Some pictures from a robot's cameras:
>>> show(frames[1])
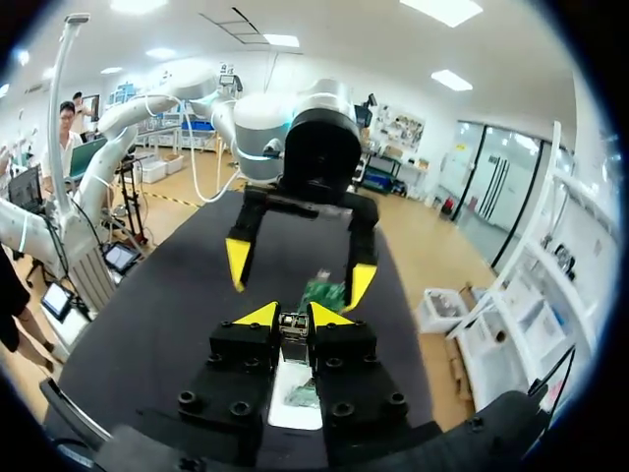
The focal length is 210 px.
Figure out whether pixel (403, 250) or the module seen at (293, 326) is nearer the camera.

The module seen at (293, 326).

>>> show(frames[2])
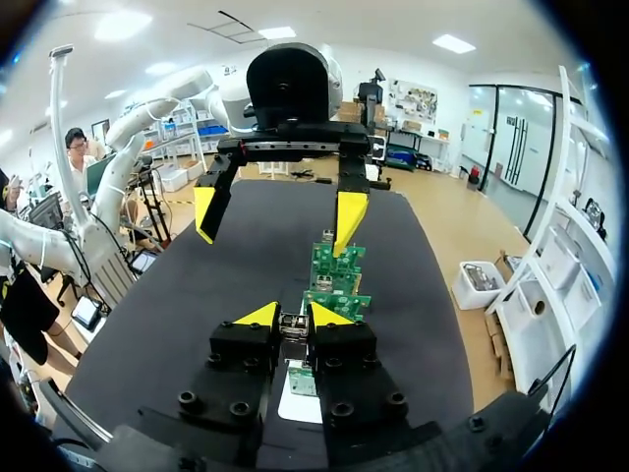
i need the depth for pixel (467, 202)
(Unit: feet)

8.0 feet.

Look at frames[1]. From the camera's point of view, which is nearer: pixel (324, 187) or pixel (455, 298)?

Pixel (324, 187).

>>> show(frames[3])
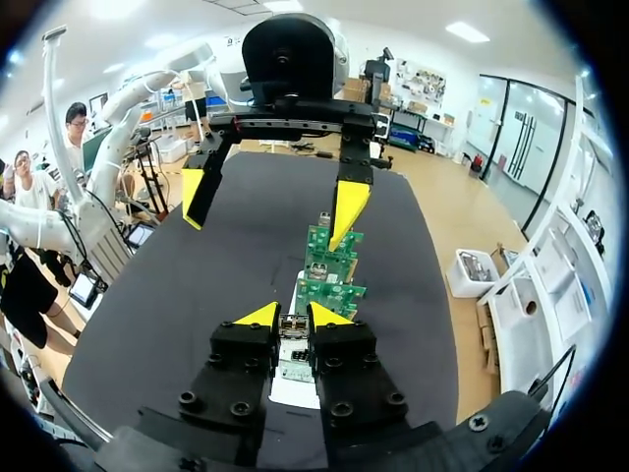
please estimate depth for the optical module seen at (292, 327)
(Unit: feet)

0.3 feet.

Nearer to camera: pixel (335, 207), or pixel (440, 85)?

Pixel (335, 207).

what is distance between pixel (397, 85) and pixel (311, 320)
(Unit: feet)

14.0 feet.

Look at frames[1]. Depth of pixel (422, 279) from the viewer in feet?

5.8 feet.

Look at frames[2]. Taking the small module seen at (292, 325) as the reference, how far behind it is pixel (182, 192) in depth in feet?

8.2 feet.

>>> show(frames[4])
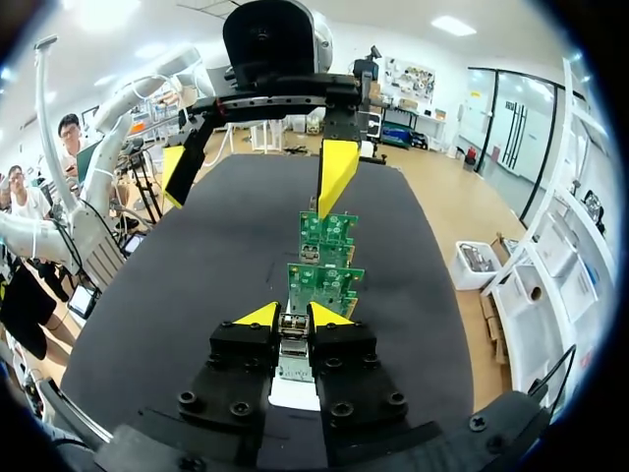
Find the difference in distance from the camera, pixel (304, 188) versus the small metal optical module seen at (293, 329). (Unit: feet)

1.5 feet.

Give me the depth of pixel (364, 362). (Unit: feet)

0.2 feet.

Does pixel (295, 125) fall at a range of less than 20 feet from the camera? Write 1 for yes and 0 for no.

1

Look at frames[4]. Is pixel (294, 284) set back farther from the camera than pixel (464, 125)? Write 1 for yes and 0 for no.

0

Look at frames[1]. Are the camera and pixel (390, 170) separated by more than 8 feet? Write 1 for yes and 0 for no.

1

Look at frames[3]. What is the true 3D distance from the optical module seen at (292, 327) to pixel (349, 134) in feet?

0.4 feet.

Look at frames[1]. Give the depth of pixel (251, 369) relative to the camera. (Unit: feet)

0.2 feet.

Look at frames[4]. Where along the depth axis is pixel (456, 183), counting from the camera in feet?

7.7 feet.

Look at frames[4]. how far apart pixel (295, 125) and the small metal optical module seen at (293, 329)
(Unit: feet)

13.3 feet.

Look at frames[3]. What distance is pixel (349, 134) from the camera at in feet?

0.4 feet.

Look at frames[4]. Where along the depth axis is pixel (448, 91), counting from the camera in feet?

8.7 feet.

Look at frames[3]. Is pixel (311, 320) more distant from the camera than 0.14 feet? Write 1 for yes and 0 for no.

1

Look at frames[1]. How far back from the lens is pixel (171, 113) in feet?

12.1 feet.

